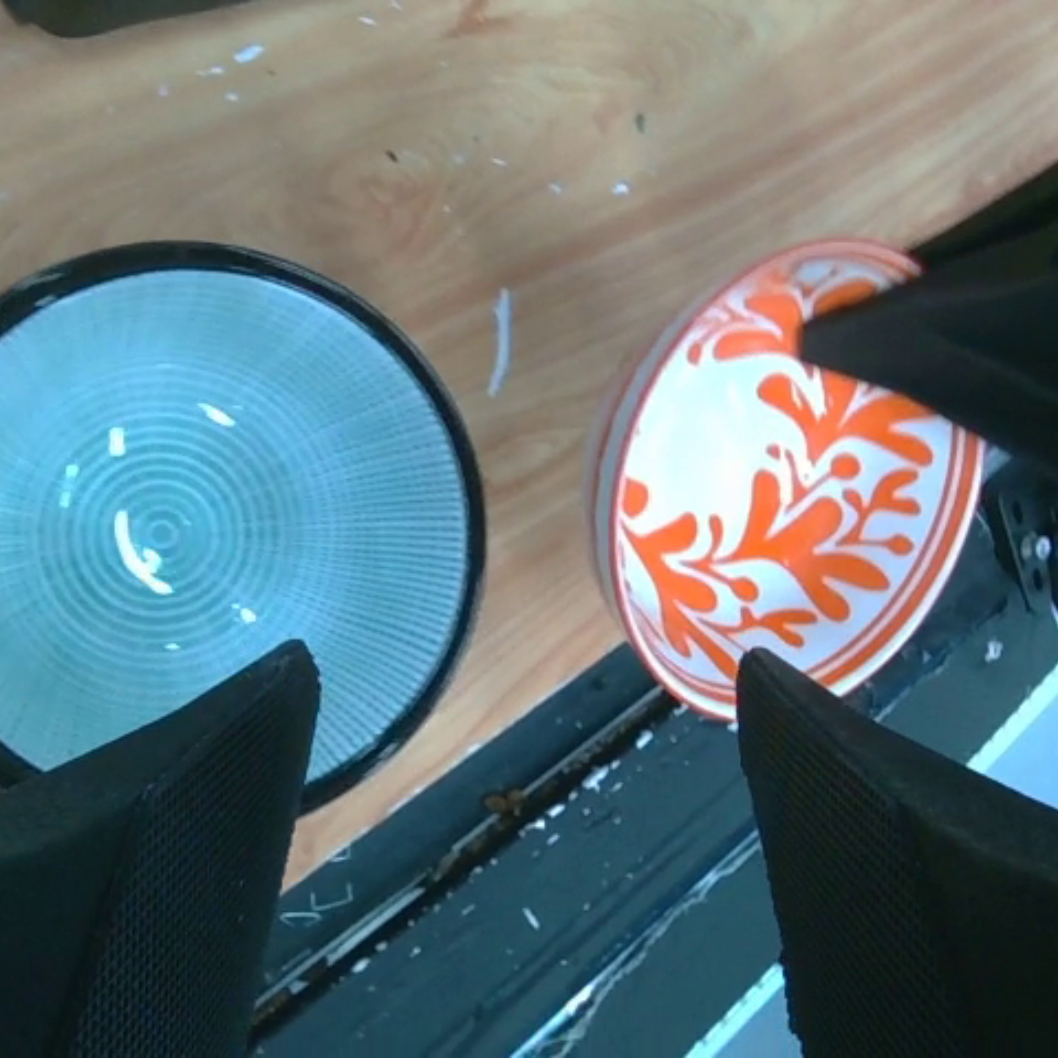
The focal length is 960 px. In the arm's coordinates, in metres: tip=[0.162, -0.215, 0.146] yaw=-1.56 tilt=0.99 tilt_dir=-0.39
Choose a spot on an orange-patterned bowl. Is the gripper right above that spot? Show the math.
Orange-patterned bowl: at (781, 479)
Spot straight below the gripper: (337, 614)
Gap right in the image ~ 0.114 m
Gap up in the image ~ 0.037 m
Image right, in the arm's axes = (cos(yaw), sin(yaw)) = (cos(-1.56), sin(-1.56)) = (0.011, -1.000)
Image up, in the arm's axes = (-sin(yaw), cos(yaw)) = (1.000, 0.011)
Move = gap right * image right + gap up * image up = 0.114 * (0.011, -1.000) + 0.037 * (1.000, 0.011) = (0.038, -0.114) m
Target = tip + move = (0.162, -0.215) + (0.038, -0.114) = (0.200, -0.329) m
Distance to move = sqrt(0.038**2 + (-0.114)**2) = 0.120 m
Lined up (within 0.02 m)? 0.120 >= 0.02, so no
